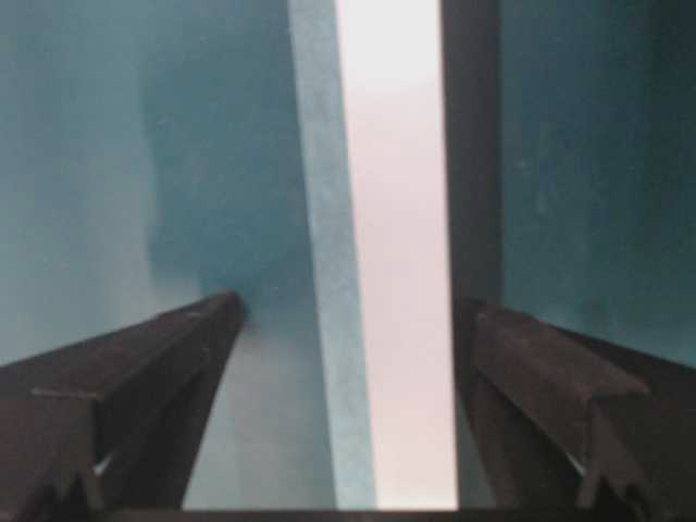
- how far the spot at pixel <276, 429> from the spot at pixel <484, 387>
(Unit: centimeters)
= 6.0
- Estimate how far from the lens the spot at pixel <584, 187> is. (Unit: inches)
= 5.9
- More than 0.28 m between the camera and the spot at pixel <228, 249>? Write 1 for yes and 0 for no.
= 0
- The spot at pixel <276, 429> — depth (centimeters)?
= 17.8
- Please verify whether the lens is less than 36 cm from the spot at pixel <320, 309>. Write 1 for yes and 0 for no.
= 1
